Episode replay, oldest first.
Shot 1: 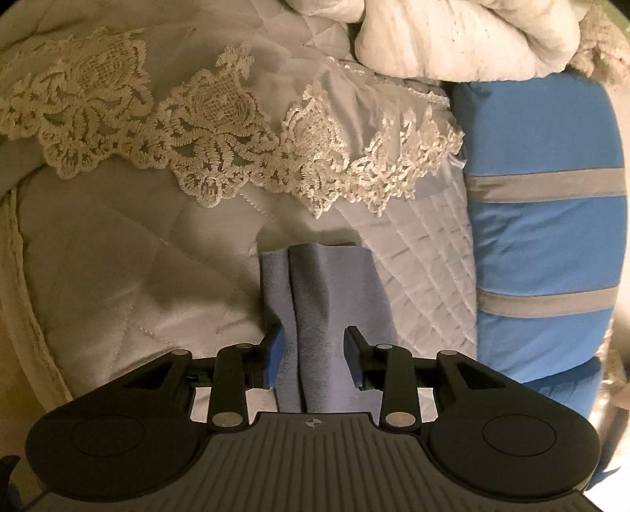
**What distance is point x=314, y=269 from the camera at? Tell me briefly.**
Maybe 17.0cm.

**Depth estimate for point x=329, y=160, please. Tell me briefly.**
Roughly 19.7cm from the viewpoint.

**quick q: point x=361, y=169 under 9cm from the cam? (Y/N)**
N

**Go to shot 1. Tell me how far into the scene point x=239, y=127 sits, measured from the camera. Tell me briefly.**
Roughly 14.2cm.

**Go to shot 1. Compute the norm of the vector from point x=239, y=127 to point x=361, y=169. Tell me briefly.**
Best guess: 10.6cm.

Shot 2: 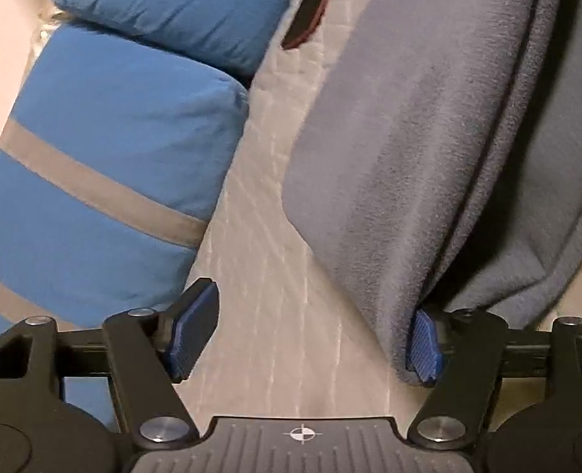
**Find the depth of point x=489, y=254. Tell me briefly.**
Estimated at 14.9cm.

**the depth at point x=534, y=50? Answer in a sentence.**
The camera is 11.9cm from point x=534, y=50.

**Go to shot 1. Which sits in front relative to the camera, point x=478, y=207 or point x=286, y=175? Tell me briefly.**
Looks like point x=286, y=175.

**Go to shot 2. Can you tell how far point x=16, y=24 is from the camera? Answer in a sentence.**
It's roughly 72.5cm from the lens.

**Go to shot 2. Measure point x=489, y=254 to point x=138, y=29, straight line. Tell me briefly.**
Roughly 51.9cm in a straight line.

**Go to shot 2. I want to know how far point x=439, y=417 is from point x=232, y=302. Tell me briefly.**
Just about 39.3cm.

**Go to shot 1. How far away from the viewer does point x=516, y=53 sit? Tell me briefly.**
22.3cm or so.

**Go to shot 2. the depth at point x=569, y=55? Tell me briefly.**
12.4cm from the camera.

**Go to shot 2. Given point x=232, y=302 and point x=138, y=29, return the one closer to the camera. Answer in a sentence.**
It's point x=232, y=302.

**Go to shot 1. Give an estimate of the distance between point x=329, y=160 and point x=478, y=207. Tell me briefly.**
approx 33.7cm

